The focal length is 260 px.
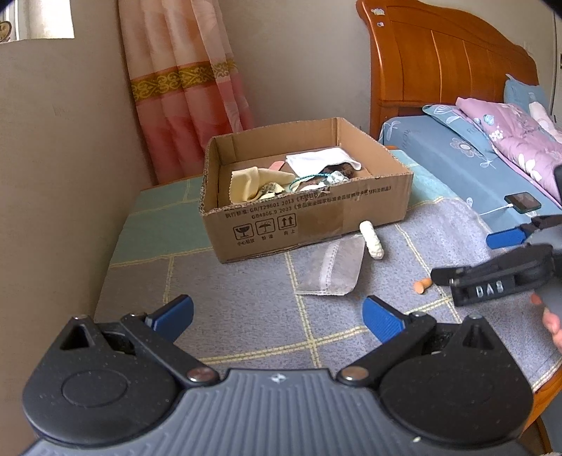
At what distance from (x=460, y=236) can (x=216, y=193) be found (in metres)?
0.352

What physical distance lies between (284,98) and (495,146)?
0.900 metres

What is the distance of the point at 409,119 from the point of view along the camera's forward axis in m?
0.967

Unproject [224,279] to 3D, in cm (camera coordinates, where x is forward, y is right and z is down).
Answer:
(29.0, -6.1, 4.9)

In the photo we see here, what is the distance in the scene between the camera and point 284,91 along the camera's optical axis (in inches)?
39.88

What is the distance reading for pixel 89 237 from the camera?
1.019ft

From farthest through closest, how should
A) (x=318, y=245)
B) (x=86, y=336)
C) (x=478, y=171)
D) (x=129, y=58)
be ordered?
(x=478, y=171) > (x=129, y=58) > (x=318, y=245) > (x=86, y=336)

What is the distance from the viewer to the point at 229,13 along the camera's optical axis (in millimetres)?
745

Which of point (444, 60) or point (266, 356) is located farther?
point (444, 60)

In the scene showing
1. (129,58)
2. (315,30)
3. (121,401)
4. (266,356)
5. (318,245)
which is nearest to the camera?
(121,401)

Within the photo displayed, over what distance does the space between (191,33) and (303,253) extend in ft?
2.101

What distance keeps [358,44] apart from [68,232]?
1255 millimetres

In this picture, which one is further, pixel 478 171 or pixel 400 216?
pixel 478 171

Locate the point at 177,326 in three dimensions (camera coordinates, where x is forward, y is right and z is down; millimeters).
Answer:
(113, -48, 43)

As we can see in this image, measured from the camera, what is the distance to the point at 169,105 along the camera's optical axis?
592mm

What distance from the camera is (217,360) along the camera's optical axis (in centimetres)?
21.6

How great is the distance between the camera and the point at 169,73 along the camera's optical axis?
54.4 cm

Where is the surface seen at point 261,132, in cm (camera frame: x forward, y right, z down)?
(45.1, -3.1, -18.9)

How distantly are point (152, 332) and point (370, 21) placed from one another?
123.1 cm

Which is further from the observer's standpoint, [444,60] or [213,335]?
[444,60]

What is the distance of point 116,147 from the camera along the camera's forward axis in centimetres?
45.7

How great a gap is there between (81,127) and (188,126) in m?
0.360

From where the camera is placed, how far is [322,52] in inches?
36.43
